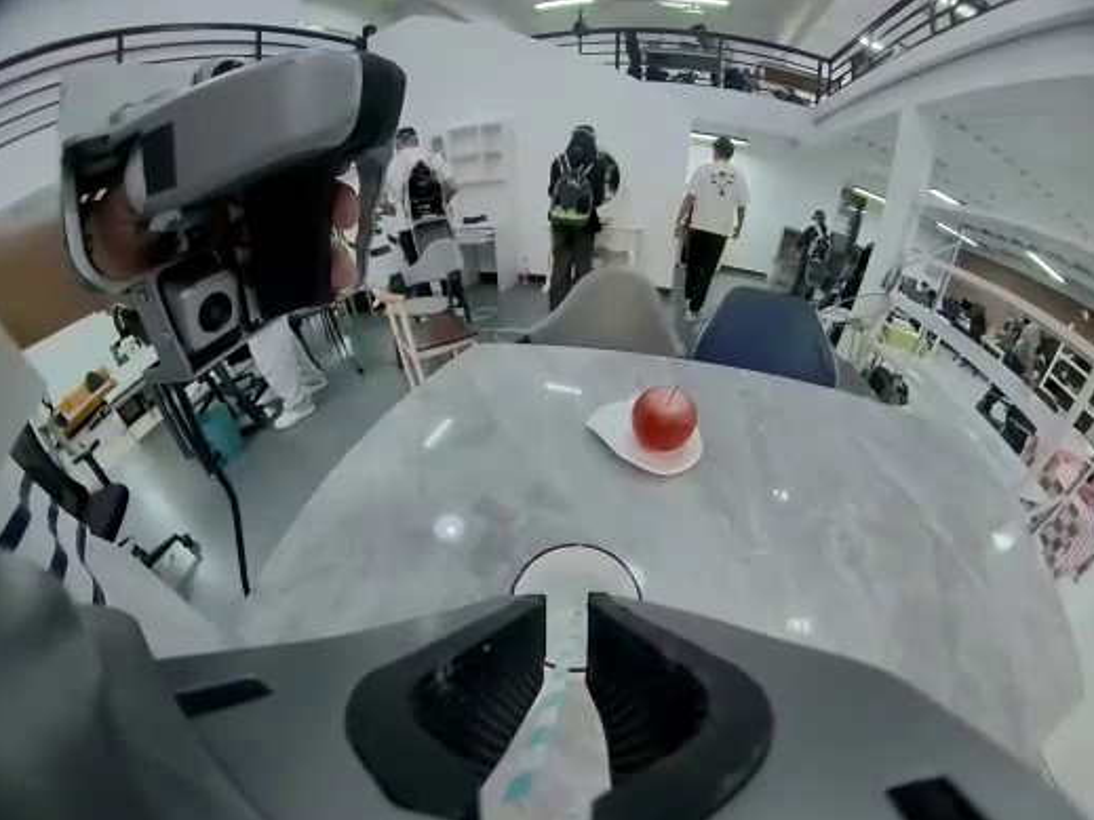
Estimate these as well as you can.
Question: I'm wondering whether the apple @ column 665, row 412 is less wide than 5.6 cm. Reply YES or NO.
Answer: NO.

